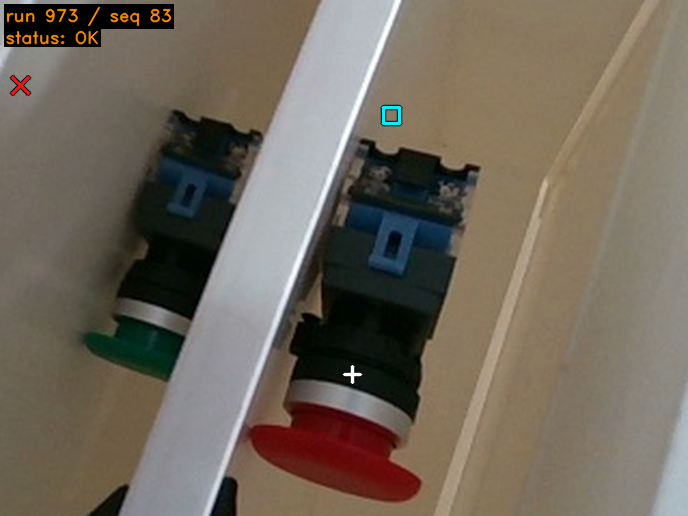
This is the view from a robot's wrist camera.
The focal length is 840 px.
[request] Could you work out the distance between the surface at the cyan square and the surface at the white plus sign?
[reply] 6.9 cm
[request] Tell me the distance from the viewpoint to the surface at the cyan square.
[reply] 21.9 cm
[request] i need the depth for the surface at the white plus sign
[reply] 19.5 cm
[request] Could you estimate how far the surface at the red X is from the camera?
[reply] 14.5 cm
